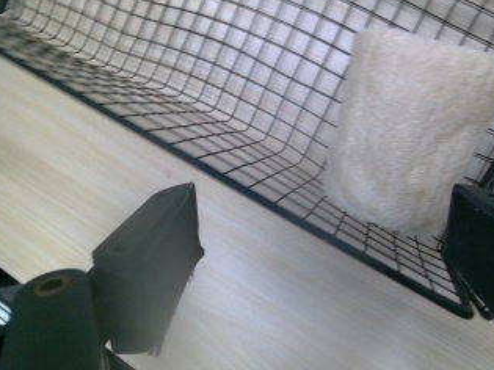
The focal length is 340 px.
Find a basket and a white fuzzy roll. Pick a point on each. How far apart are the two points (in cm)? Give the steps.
Basket: pixel (221, 174), depth ≈ 13.5 cm
White fuzzy roll: pixel (416, 126), depth ≈ 12.7 cm
Gap across the image ≈ 7.6 cm
Depth gap = 13.5 - 12.7 = 0.8 cm
Total distance = sqrt(gap across the image^2 + depth gap^2) = sqrt(7.6^2 + 0.8^2) = 7.6 cm
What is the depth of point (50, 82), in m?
0.154
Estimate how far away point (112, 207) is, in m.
0.252
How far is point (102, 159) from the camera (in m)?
0.251
